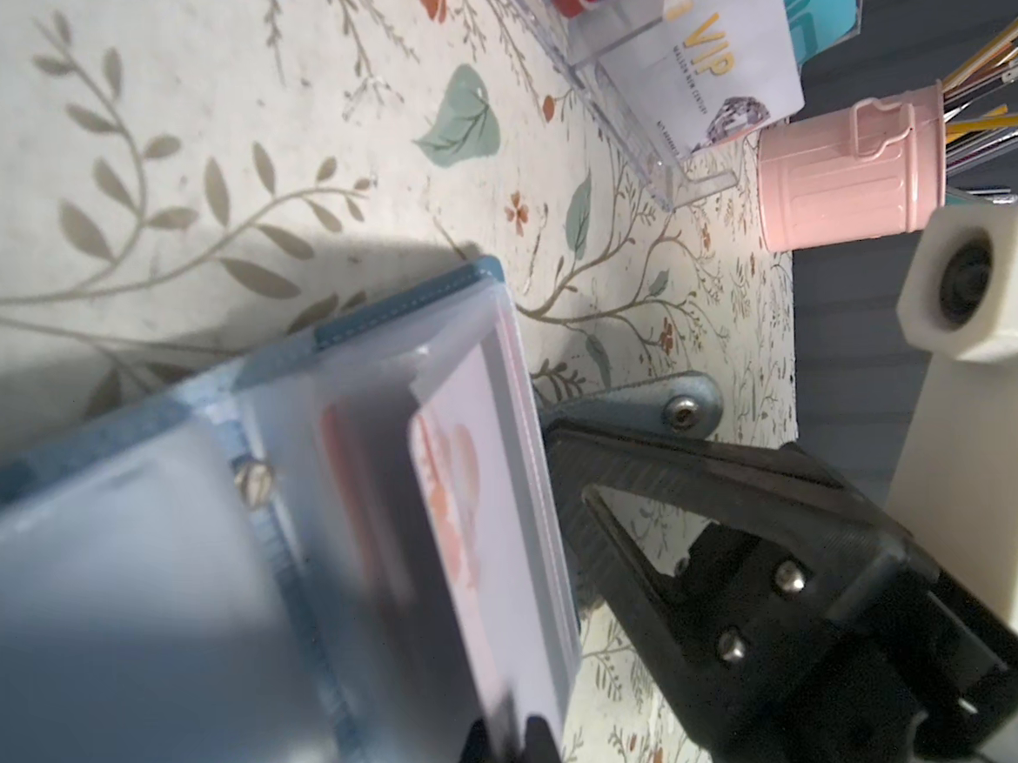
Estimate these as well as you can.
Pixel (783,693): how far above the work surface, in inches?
It's 2.4 inches up.
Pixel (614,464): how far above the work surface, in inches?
It's 1.0 inches up.
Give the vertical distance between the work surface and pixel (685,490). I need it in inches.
Its height is 1.6 inches.
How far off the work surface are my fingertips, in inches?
The drop is 1.1 inches.
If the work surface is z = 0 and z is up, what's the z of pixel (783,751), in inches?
It's 2.4 inches up.
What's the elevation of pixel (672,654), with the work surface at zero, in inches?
It's 1.4 inches up.
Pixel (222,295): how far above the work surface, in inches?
Its height is 0.0 inches.
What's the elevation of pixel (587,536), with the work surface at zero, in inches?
Its height is 0.7 inches.
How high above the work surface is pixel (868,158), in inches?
It's 2.9 inches up.
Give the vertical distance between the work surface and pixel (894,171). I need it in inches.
Its height is 3.5 inches.
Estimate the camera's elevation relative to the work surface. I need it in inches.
It's 3.2 inches up.
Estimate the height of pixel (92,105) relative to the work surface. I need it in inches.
Its height is 0.0 inches.
